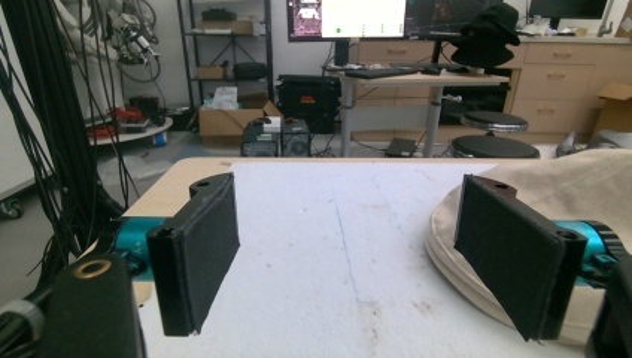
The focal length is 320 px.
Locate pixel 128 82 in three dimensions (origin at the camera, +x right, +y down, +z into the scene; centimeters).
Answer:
(-165.5, -84.5, 286.0)

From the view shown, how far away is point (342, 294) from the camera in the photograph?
216 millimetres

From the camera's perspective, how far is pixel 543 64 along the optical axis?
8.127ft

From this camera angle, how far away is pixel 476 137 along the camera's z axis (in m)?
1.358

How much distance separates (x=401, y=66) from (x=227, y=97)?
136.4 centimetres

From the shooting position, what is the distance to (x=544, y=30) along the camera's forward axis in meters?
2.671

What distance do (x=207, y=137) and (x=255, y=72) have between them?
0.746 m

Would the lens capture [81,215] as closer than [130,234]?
No

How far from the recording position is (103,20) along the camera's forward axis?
2.296m

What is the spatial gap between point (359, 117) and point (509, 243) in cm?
189.3

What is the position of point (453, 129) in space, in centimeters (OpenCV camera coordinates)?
(114.7, -39.9, 265.0)

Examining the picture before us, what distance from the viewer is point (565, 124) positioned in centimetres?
265.2

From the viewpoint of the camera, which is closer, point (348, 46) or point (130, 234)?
point (130, 234)

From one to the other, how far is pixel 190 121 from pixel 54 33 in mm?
1950

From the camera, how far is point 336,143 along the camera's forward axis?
257.7cm

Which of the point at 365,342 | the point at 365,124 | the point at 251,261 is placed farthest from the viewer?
the point at 365,124

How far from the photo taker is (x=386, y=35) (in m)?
1.668

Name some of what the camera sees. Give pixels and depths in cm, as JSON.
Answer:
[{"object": "cap", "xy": [574, 185], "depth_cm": 21.8}]
